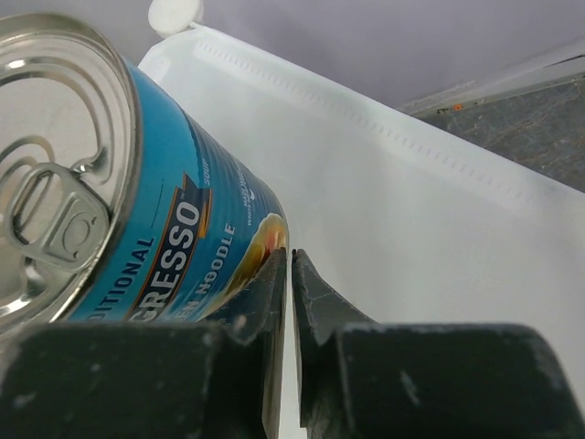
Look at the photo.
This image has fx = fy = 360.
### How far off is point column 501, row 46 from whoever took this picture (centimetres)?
Maybe 41.3 centimetres.

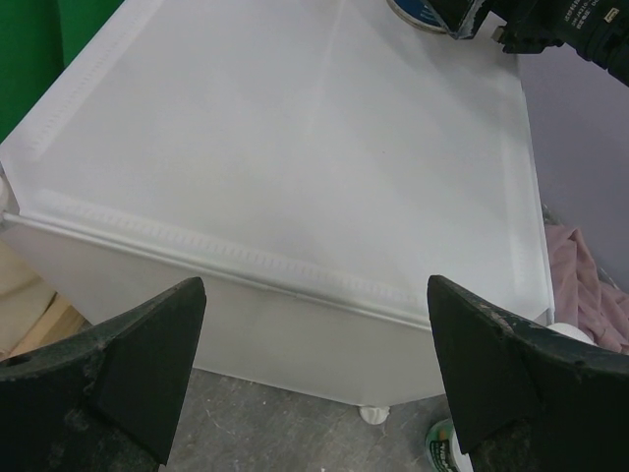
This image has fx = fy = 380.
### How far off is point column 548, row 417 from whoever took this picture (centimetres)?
Maybe 6.4 centimetres.

